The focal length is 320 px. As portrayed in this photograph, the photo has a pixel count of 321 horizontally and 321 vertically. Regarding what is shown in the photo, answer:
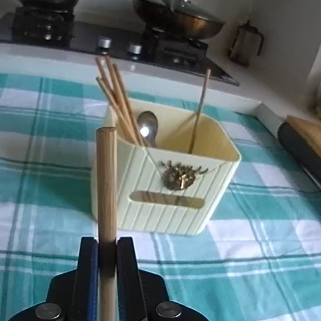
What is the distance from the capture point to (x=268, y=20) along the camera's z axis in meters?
1.205

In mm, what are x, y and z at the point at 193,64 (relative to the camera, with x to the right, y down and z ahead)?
(110, -298, 986)

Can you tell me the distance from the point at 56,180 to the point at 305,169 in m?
0.566

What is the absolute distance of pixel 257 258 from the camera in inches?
17.28

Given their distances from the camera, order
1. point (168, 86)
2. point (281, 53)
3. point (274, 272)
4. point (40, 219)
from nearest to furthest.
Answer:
1. point (40, 219)
2. point (274, 272)
3. point (168, 86)
4. point (281, 53)

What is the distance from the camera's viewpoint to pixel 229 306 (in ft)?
1.159

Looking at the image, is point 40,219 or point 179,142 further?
point 179,142

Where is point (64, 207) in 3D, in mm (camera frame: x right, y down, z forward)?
(-123, 61, 401)

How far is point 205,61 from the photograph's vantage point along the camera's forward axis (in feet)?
3.551

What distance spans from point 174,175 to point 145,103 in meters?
0.131

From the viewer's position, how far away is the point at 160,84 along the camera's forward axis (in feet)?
2.605

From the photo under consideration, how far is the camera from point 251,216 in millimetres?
518

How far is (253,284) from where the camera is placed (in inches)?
15.54

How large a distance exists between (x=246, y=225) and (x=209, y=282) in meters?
0.144

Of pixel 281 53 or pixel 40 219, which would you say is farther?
pixel 281 53

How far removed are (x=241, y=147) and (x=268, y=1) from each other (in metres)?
0.847

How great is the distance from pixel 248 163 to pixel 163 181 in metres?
0.359

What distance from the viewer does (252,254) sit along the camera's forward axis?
0.443 meters

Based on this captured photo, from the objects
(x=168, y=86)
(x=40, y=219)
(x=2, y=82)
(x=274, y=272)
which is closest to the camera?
(x=40, y=219)

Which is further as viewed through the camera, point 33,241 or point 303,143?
point 303,143

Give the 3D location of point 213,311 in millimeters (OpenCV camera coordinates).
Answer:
(67, 172, 341)

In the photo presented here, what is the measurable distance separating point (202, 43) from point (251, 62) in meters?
0.387

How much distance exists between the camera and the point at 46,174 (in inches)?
17.41
